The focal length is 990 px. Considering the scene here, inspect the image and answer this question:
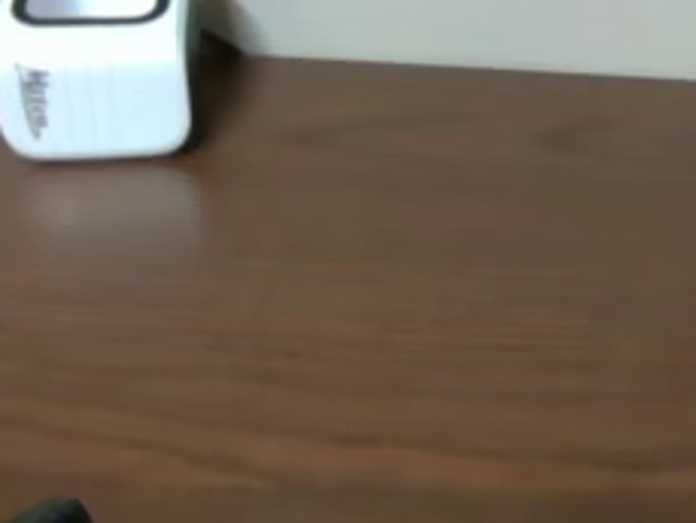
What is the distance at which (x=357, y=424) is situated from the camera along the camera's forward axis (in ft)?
1.158

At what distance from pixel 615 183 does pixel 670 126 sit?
0.261 ft

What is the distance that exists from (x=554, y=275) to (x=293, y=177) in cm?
14.7

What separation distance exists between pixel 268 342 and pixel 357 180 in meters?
0.126

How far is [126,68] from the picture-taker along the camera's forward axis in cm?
48.6

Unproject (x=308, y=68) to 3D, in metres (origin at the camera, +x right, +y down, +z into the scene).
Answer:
(-0.021, -0.116, 0.609)

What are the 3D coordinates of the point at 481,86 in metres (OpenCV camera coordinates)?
(0.079, -0.104, 0.582)

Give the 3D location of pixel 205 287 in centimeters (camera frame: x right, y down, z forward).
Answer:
(-5.5, 1.0, 42.8)

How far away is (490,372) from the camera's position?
0.370 m

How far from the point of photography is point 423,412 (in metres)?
0.356

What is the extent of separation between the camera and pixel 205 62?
62.3cm

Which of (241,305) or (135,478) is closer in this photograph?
(135,478)

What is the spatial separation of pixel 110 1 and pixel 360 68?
0.499ft

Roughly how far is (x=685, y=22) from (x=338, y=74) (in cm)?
20.8

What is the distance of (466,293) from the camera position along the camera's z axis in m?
0.411

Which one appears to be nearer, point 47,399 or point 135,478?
point 135,478

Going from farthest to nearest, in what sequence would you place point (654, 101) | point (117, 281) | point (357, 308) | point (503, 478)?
point (654, 101) → point (117, 281) → point (357, 308) → point (503, 478)

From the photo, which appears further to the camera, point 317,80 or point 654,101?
point 317,80

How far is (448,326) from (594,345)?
5.8 cm

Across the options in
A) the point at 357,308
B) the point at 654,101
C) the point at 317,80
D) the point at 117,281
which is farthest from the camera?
the point at 317,80

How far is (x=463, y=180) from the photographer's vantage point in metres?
0.489

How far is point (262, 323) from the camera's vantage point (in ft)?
1.329

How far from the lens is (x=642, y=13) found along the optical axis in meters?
0.555
